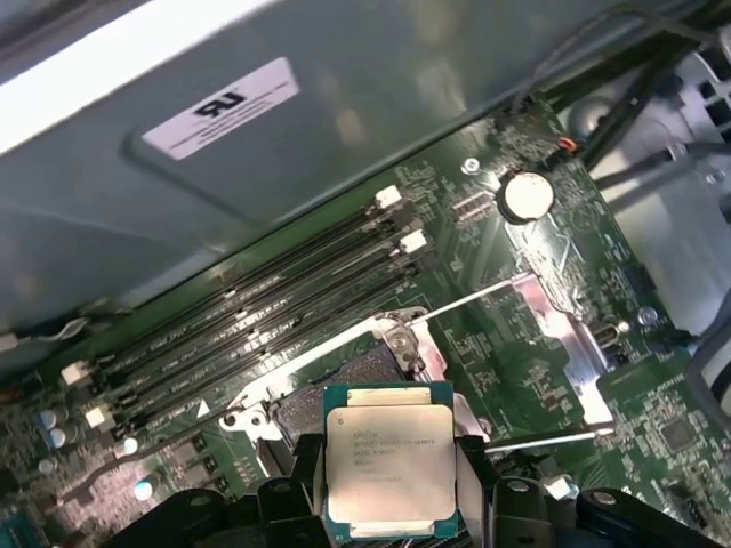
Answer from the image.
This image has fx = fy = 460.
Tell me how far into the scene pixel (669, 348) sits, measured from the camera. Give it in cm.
18.3
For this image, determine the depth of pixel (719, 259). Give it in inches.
8.2
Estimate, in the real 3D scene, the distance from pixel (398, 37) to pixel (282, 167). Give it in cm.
5.4
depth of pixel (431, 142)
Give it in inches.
7.7
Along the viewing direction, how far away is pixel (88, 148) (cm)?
7.7
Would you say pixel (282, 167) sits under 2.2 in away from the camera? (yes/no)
No.
